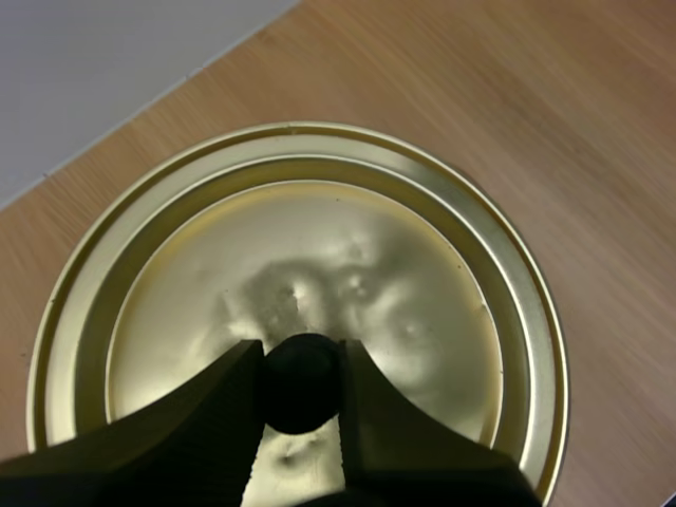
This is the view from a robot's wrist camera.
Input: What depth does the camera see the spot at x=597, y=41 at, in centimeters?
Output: 33 centimeters
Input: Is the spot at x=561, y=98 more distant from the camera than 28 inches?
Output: nope
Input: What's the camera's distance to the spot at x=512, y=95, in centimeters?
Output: 32 centimeters
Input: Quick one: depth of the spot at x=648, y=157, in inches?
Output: 12 inches
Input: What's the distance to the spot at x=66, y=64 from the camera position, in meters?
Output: 0.29 meters
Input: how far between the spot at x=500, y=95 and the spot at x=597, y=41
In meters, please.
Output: 0.09 meters
